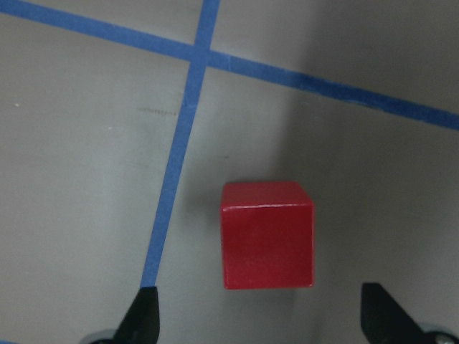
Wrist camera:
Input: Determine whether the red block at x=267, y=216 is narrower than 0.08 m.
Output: Yes.
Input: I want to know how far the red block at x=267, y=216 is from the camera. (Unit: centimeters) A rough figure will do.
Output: The depth is 17 cm.
